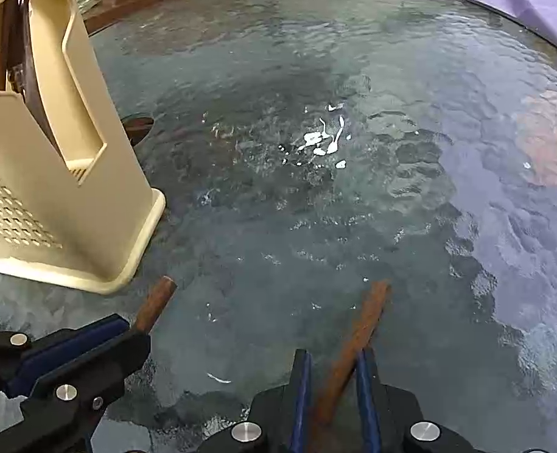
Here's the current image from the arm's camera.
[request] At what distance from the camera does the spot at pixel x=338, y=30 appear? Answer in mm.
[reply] 308 millimeters, roughly.
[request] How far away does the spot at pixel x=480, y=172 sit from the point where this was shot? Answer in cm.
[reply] About 17.4 centimeters.
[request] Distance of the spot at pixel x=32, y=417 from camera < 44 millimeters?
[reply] no
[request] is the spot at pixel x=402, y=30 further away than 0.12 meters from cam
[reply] yes
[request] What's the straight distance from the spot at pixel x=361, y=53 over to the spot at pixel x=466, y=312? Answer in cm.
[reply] Straight line: 22.1 centimeters.
